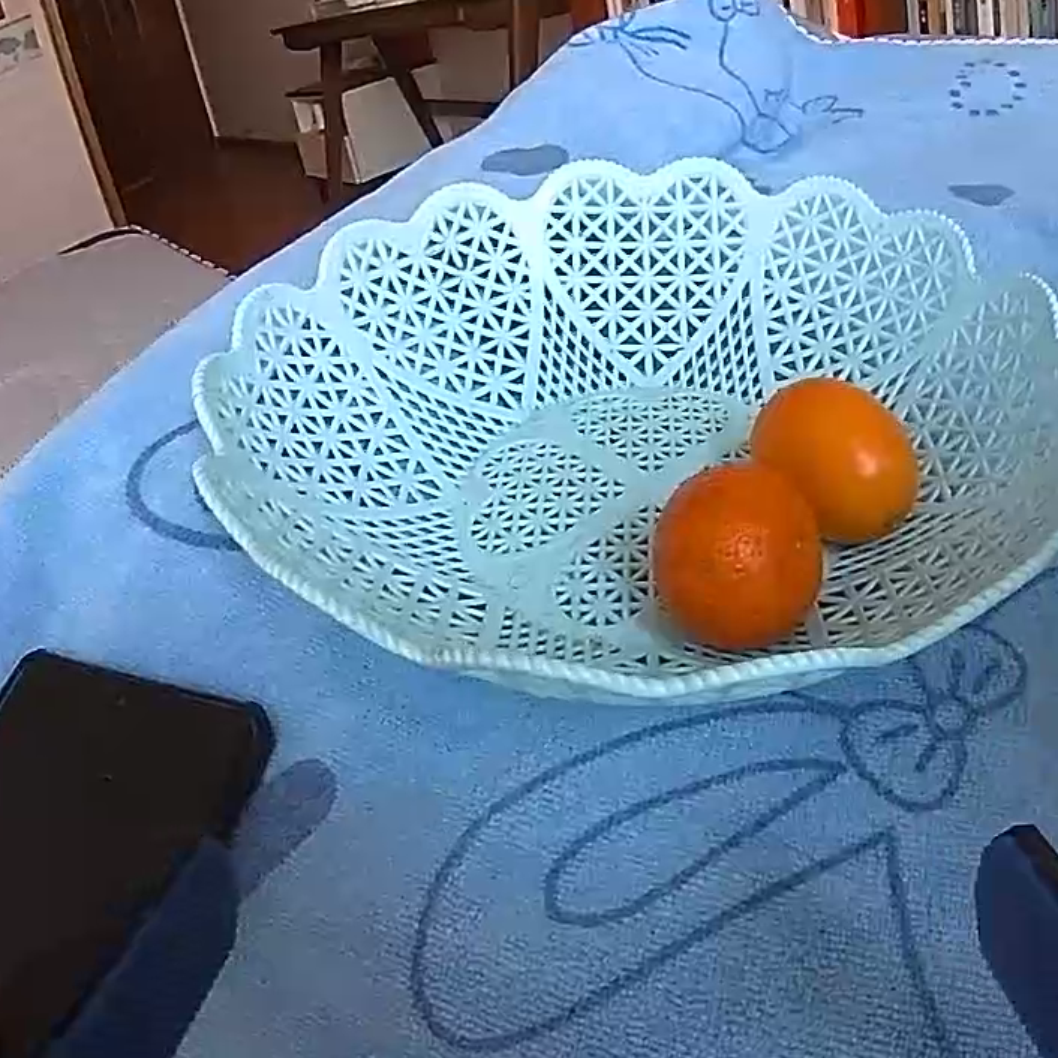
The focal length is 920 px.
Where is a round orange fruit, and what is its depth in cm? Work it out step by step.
Position in the image: (820, 433)
Opposite edges: (782, 389), (899, 521)
Apparent size = sqrt((899 - 782)^2 + (521 - 389)^2) = 176 px
True size: about 4.2 cm
Depth = focal length * true size / apparent size = 920 * 4.2 / 176 = 22.0 cm
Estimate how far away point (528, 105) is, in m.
0.363
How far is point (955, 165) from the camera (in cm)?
39.5
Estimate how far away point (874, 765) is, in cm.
17.8
